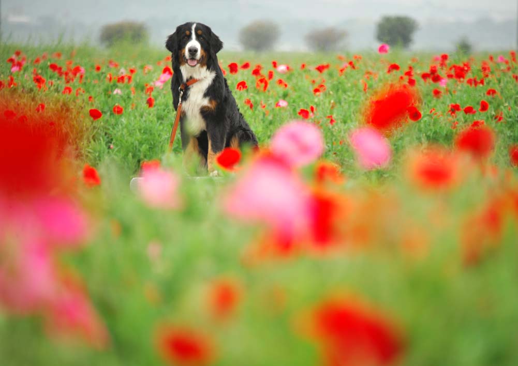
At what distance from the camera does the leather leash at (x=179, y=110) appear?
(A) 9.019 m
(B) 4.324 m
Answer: B
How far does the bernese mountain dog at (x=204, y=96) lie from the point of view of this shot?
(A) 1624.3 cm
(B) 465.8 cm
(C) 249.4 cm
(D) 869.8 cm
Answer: B
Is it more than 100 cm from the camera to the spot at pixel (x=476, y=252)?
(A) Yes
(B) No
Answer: A
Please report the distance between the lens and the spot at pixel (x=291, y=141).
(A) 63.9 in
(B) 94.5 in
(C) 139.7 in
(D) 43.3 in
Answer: B
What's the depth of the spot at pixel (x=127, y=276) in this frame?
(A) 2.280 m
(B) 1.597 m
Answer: A
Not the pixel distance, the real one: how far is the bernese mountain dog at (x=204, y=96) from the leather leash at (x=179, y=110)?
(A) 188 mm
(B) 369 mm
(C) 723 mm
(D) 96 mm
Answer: B
